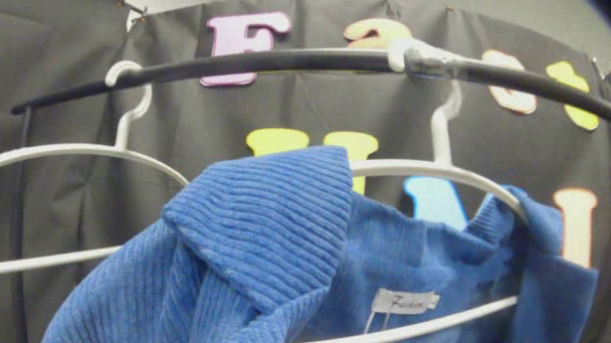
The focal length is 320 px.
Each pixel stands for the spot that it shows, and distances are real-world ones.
what is distance between the point at (94, 220) and the point at (217, 208)
Roughly is fine.
About 98 cm
Determine the additional camera distance of the point at (341, 128) over the point at (286, 198). Roughly is fine.
About 82 cm
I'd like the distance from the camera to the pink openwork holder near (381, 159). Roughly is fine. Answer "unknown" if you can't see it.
unknown
